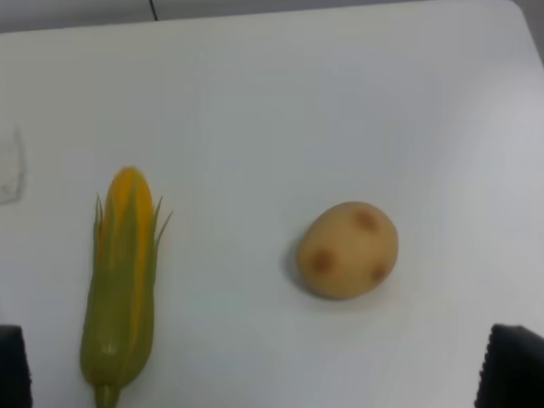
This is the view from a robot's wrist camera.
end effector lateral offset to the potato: 67 mm to the right
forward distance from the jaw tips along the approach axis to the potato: 253 mm
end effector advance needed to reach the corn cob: 259 mm
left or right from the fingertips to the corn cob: left
